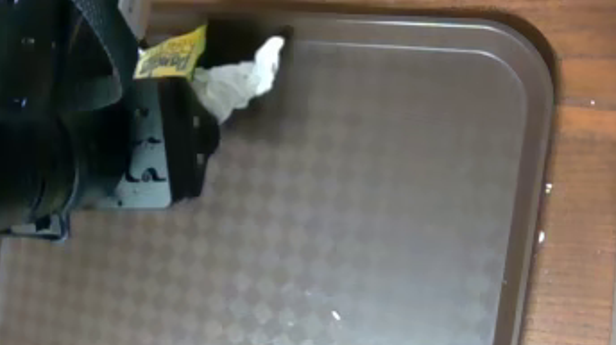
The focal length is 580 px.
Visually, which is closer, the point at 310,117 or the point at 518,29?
the point at 518,29

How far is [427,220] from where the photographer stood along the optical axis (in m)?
0.35

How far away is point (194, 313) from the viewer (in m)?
0.40

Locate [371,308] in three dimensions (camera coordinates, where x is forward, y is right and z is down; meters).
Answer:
(0.355, 0.040, 0.084)

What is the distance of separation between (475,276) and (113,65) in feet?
0.74

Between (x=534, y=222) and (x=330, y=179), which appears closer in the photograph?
(x=534, y=222)

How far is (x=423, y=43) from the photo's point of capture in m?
0.36

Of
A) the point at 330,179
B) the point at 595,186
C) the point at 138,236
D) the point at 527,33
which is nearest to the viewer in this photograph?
the point at 595,186

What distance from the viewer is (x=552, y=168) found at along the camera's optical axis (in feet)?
1.06

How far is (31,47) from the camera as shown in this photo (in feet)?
0.65

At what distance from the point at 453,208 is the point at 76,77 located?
218 mm

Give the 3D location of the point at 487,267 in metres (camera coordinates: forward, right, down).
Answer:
(0.331, 0.105, 0.055)

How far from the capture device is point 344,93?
14.77 inches

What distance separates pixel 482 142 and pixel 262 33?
0.17m

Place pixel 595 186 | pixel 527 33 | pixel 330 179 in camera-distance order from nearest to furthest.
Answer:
pixel 595 186
pixel 527 33
pixel 330 179

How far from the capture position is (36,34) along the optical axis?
0.20m

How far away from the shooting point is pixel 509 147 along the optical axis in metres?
0.33

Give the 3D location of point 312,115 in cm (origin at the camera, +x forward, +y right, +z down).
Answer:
(38.2, 0.4, -3.7)

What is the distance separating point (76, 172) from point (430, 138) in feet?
0.66

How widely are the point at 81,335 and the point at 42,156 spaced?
239 millimetres

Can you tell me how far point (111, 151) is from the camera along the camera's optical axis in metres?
0.28

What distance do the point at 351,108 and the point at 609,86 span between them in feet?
0.49
